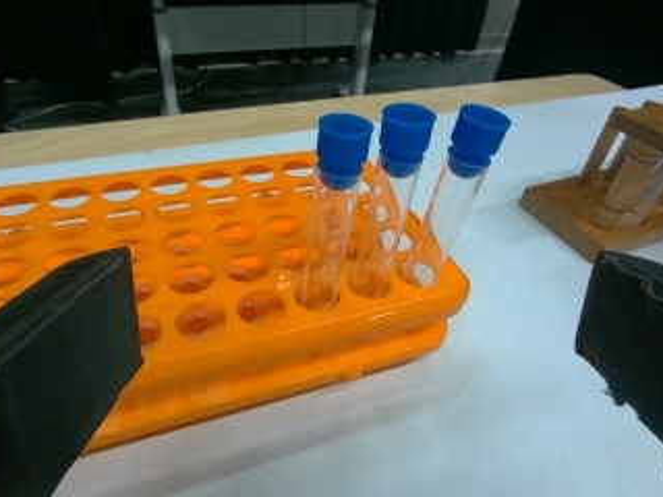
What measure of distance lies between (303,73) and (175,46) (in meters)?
0.744

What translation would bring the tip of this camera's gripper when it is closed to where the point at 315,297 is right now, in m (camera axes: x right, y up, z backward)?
(-0.011, -0.011, -0.058)

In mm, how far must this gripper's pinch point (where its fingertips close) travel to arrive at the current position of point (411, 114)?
58

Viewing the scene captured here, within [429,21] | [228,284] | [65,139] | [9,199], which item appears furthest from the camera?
[429,21]

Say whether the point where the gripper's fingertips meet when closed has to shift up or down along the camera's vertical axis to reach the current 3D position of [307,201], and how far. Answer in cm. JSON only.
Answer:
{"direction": "up", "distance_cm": 3.1}

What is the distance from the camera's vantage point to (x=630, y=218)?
296 millimetres

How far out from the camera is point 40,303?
63 millimetres

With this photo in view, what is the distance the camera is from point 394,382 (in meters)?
0.206

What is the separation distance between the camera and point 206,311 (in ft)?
0.553

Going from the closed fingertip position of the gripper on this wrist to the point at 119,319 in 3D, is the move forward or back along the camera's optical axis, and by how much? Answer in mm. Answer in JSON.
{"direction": "back", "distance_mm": 36}

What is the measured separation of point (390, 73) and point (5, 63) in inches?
64.84

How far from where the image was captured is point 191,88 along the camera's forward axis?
1.883 m

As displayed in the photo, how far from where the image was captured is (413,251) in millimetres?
182

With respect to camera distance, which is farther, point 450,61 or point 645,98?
point 450,61

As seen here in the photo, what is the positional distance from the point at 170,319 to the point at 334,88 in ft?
6.702

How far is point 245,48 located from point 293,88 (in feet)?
1.265

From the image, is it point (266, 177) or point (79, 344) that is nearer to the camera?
point (79, 344)

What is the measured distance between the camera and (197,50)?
1582 millimetres

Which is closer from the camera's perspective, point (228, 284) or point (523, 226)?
point (228, 284)

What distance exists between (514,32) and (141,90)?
145.3 centimetres

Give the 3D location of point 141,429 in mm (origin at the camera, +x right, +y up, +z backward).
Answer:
(-70, -67, -163)

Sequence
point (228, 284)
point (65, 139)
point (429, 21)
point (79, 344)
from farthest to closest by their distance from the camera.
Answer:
point (429, 21) → point (65, 139) → point (228, 284) → point (79, 344)

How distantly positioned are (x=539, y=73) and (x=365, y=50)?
0.662m

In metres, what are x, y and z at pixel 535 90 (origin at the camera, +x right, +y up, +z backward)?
(0.252, 0.196, -0.564)

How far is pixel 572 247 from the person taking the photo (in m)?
0.294

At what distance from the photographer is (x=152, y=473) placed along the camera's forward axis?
165 millimetres

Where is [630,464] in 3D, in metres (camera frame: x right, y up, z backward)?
(0.123, -0.089, -0.188)
